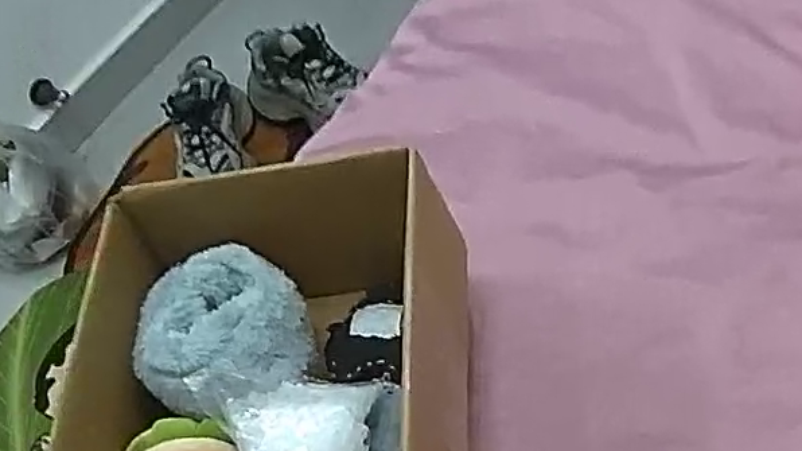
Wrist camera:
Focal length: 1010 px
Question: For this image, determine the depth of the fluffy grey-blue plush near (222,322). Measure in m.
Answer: I'd estimate 0.426 metres.

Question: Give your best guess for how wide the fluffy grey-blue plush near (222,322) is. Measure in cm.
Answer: Somewhere near 8.3 centimetres.

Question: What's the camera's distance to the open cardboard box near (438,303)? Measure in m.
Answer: Estimated at 0.421 metres.

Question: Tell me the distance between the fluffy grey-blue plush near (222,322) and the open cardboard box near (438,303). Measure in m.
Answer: Looks like 0.096 metres.

